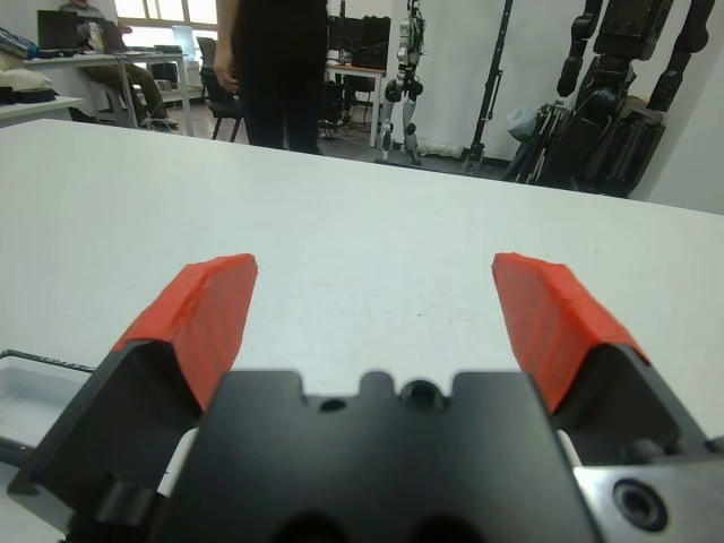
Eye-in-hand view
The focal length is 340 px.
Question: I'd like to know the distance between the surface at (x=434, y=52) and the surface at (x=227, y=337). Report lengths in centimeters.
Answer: about 375.7 cm

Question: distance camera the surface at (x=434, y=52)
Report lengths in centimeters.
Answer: about 307.4 cm

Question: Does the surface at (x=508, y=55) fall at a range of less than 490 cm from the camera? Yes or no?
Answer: yes

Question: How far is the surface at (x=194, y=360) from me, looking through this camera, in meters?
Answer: about 0.080 m

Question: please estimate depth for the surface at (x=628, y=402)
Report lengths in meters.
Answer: about 0.068 m

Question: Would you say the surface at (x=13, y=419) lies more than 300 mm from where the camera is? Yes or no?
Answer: no

